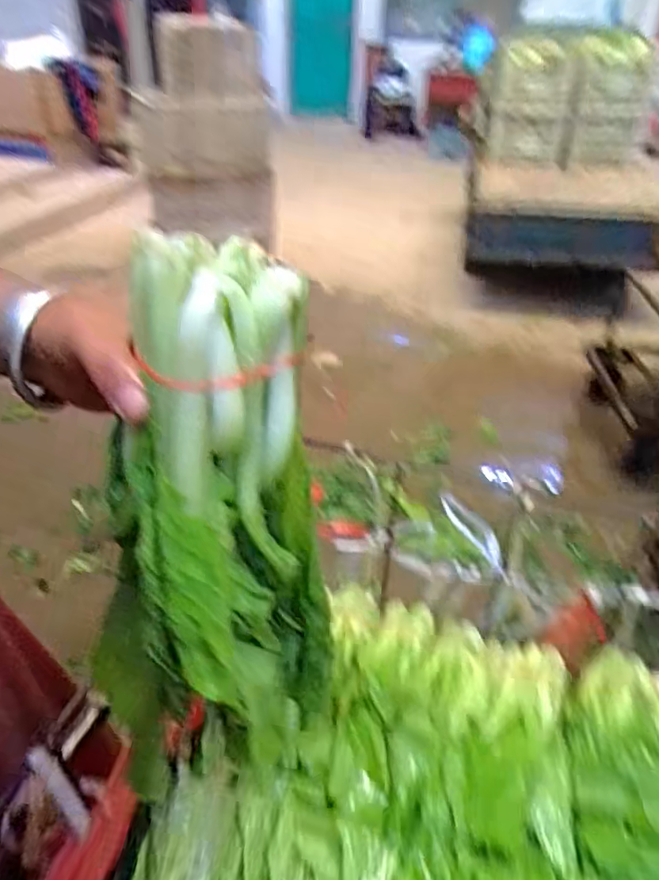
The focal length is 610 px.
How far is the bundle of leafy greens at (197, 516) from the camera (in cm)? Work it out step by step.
Opposite edges: (153, 233), (150, 800)
Physical span ≈ 27.5 cm
Span in the image = √((153 - 150)² + (800 - 233)²) = 567 px
Depth = focal length · physical span / span in the image = 610 · 27.5 / 567 = 29.6 cm
